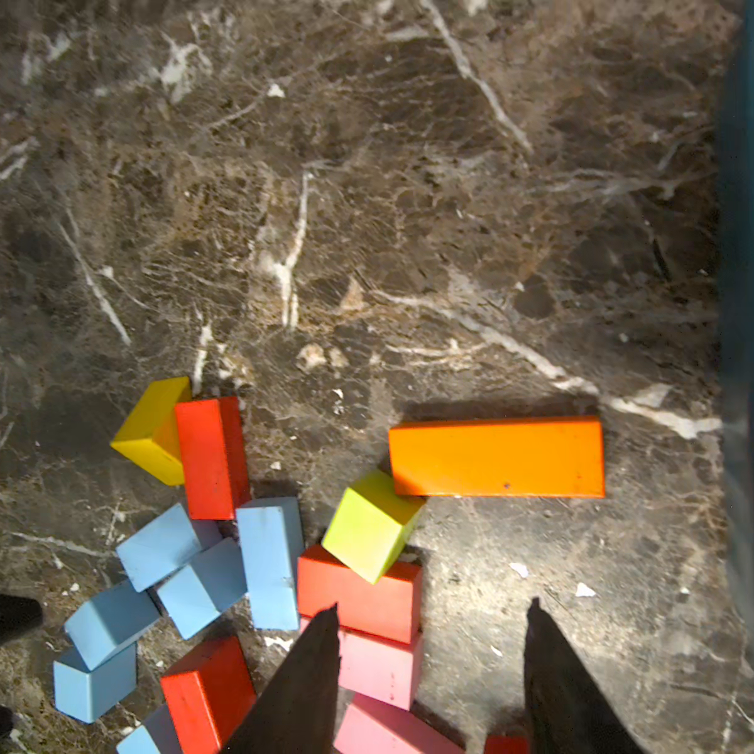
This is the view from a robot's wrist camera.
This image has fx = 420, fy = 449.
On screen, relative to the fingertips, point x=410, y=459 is higher.
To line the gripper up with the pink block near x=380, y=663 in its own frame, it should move 2.3 centimetres left and 10.9 centimetres down.
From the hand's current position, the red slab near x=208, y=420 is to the left.
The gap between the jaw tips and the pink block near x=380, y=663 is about 12.7 centimetres.
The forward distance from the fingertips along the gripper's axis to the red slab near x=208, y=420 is 12.4 centimetres.
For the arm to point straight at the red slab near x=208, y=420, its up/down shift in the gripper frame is 2.3 centimetres down.
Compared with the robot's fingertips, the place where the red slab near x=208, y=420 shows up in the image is higher.
